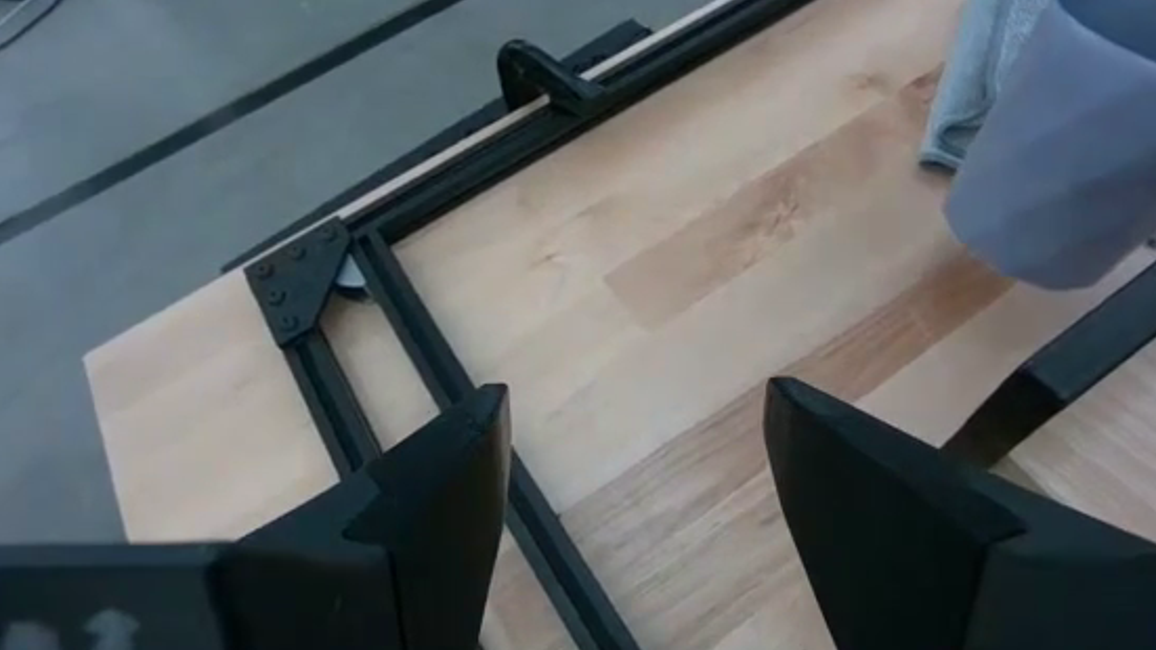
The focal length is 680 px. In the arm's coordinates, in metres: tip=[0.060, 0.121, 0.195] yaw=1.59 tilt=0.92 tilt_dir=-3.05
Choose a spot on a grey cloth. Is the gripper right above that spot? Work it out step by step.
Grey cloth: pixel (1005, 5)
Going straight down, the gripper lands at: (649, 605)
Offset right in the image ≈ 0.240 m
Offset up in the image ≈ 0.328 m
Image right, in the arm's axes = (cos(yaw), sin(yaw)) = (cos(1.59), sin(1.59)) = (-0.019, 1.000)
Image up, in the arm's axes = (-sin(yaw), cos(yaw)) = (-1.000, -0.019)
Move = offset right × image right + offset up × image up = 0.240 × (-0.019, 1.000) + 0.328 × (-1.000, -0.019) = (-0.333, 0.234) m
Goal = tip + move = (0.060, 0.121) + (-0.333, 0.234) = (-0.273, 0.355) m
Distance to move = √((-0.333)² + 0.234²) = 0.407 m
Lined up (within 0.02 m)? 0.407 ≥ 0.02, so no
